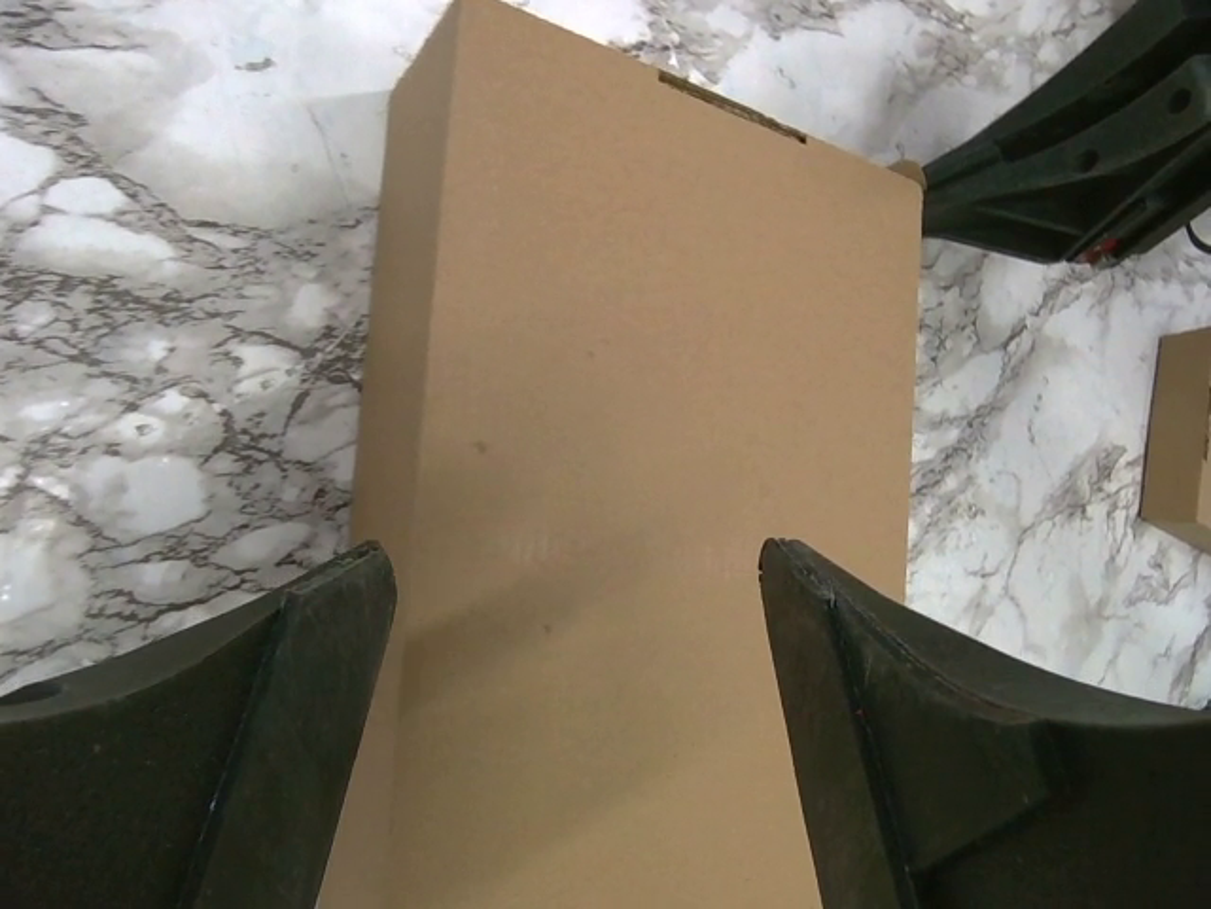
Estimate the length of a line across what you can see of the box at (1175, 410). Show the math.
True size ≈ 13.4 cm
Endpoints: (1175, 336), (1175, 534)
Size in the image = 534 - 336 = 198 px
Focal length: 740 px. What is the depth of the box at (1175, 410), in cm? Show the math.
Depth = focal length * true size / size in the image = 740 * 13.4 / 198 = 50.1 cm
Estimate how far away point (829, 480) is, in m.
0.248
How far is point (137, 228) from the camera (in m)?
0.202
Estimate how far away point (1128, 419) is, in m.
0.480
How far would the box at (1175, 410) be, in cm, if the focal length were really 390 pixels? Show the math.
Depth = focal length * true size / size in the image = 390 * 13.4 / 198 = 26.4 cm
